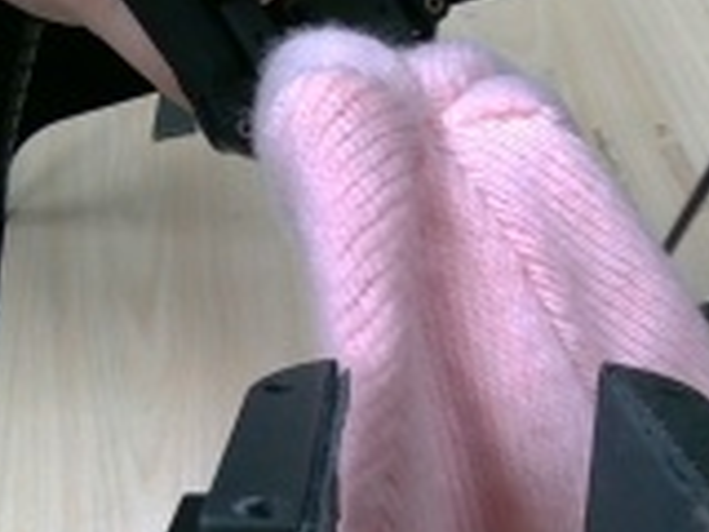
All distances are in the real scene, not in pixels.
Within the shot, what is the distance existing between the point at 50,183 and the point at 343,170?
357 mm

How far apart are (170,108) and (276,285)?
132 mm

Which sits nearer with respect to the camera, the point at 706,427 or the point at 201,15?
the point at 706,427

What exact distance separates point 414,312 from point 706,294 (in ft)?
0.774

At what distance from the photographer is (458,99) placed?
0.140 meters

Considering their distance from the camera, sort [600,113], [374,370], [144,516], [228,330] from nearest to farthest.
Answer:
[374,370] → [144,516] → [228,330] → [600,113]

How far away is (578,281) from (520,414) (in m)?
0.020

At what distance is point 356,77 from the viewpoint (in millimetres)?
128

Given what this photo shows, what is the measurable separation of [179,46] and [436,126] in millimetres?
117

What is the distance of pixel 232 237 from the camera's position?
0.404 metres

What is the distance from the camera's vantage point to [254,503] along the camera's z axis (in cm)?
7.3

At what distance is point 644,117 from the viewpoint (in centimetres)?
39.7

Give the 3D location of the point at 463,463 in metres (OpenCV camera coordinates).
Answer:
(0.015, 0.027, 0.131)

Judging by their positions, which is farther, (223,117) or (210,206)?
(210,206)

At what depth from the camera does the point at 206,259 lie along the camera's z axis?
1.311 ft

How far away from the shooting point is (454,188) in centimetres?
13.5

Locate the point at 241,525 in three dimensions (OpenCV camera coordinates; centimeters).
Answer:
(-0.8, 1.9, 6.9)

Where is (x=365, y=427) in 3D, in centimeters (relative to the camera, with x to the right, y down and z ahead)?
(0.1, 2.1, 12.2)

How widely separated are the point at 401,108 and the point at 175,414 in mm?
245

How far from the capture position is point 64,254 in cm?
42.0

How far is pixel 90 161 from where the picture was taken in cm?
45.9

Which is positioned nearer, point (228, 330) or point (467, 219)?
point (467, 219)

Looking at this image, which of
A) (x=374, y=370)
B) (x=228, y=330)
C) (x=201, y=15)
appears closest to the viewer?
(x=374, y=370)
